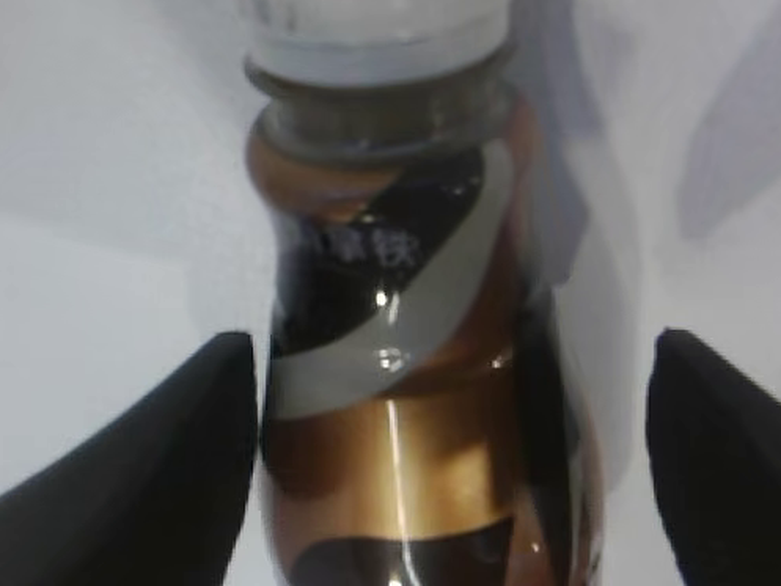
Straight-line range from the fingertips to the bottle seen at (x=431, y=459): 2.0 cm.
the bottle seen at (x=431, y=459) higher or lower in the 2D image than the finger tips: Lower.
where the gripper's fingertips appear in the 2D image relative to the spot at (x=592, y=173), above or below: Below.
